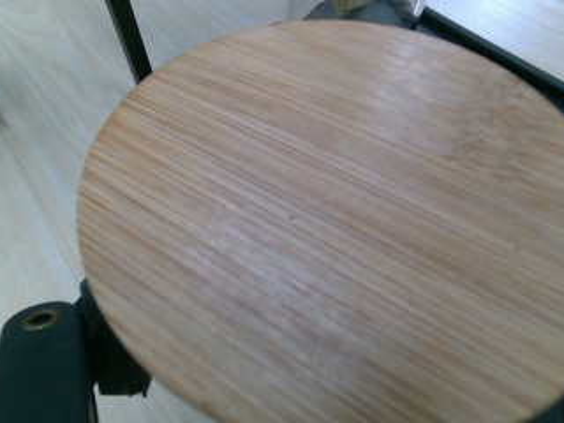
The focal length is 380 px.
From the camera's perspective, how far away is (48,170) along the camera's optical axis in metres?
0.208

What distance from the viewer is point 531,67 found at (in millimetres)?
241

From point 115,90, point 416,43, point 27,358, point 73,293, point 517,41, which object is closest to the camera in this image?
point 27,358

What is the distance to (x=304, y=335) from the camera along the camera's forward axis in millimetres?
56

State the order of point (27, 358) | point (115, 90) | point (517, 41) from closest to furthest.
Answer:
point (27, 358)
point (115, 90)
point (517, 41)

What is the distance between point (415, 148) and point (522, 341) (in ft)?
0.118

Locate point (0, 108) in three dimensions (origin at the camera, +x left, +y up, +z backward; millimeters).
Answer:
(176, 65, -234)

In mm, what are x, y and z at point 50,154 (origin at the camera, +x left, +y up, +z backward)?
(132, 33, -214)

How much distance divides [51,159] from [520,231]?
0.227 metres

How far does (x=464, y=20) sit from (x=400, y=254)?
308 millimetres

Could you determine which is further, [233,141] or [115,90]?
[115,90]

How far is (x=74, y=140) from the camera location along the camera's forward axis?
0.723ft

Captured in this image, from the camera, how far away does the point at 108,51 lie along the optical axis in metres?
0.267

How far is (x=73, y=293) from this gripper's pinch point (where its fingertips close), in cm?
11.9

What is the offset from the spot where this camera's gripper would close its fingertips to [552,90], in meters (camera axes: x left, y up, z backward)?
(-0.159, 0.080, -0.123)

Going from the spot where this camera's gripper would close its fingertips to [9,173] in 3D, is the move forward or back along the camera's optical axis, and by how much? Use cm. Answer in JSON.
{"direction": "forward", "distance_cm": 9.4}

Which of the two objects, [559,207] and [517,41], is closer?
[559,207]

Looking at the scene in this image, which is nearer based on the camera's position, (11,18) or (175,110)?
(175,110)

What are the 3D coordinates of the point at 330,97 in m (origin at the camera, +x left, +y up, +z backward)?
(-0.010, 0.023, -0.079)

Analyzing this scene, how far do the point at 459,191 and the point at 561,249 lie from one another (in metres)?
0.018

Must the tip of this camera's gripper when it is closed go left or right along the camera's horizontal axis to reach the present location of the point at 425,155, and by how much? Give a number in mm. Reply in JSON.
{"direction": "right", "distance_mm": 20}

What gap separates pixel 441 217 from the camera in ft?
0.213

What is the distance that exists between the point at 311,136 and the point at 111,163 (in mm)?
38

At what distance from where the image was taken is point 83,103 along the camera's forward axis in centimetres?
23.7

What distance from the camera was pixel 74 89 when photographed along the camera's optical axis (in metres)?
0.245

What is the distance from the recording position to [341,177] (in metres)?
0.069
